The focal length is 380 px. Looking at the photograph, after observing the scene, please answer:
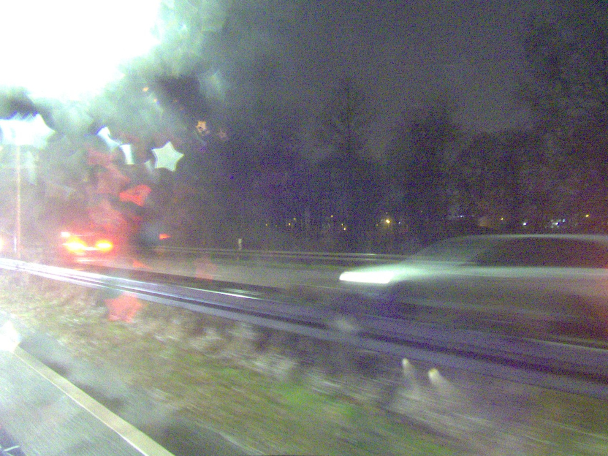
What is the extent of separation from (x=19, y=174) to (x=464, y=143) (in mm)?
25636

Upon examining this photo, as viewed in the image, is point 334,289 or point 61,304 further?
point 334,289

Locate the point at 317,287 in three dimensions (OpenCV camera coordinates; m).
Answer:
(0.39, 1.65, 10.91)

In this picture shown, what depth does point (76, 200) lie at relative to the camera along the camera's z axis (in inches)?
1655

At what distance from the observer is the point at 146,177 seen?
52082 millimetres

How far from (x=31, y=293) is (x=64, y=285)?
2.22 feet

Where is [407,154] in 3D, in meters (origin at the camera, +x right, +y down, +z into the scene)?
(8.70, -6.07, 32.60)

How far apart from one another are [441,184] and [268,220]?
14.8 meters

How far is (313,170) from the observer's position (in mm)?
45625

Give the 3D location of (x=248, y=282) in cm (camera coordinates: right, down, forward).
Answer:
(-173, 166, 1171)

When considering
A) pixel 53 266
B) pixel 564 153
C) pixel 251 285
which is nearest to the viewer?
pixel 53 266

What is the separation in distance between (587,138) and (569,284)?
80.1ft

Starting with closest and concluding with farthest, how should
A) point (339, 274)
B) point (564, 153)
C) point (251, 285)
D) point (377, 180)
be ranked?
point (251, 285)
point (339, 274)
point (564, 153)
point (377, 180)

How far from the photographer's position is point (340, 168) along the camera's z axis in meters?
42.7

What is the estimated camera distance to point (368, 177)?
166 ft

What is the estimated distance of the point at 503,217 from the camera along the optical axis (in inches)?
1170

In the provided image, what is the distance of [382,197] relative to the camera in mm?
43083

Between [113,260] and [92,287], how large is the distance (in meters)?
9.18

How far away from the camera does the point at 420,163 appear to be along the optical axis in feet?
93.6

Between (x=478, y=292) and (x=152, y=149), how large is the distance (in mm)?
69209

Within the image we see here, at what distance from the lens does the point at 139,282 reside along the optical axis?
6614 millimetres

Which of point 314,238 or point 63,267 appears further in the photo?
point 314,238
